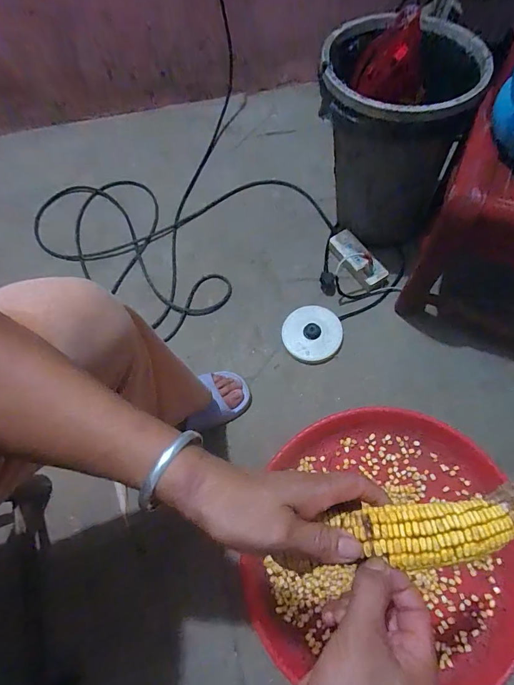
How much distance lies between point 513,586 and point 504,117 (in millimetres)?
727

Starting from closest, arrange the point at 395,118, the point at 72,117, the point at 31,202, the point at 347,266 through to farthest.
the point at 395,118 < the point at 347,266 < the point at 31,202 < the point at 72,117

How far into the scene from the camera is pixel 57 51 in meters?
1.01

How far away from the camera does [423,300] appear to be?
2.500 ft

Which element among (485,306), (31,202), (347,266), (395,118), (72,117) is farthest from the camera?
(72,117)

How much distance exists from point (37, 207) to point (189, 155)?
1.352ft

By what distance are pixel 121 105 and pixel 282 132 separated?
0.45m

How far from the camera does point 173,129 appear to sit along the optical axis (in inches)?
43.18

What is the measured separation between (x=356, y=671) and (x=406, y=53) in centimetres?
85.9

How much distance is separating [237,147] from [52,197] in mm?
495

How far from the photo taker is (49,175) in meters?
1.08

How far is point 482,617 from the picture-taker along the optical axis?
536mm

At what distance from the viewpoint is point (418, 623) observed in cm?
22.4

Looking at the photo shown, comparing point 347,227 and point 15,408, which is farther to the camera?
point 347,227

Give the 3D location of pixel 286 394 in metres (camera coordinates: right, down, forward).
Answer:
(0.066, 0.111, 0.742)

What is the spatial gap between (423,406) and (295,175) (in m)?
0.70

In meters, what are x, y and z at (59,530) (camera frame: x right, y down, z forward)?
(-0.356, 0.351, 0.697)

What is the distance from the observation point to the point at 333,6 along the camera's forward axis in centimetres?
125.8

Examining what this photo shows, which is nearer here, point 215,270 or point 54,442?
point 54,442

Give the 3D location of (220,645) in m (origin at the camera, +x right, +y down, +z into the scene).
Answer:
(-0.060, 0.523, 0.600)

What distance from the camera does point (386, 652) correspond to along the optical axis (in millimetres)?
191

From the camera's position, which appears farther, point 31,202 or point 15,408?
point 31,202

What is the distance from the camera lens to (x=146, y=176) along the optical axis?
1.03 meters
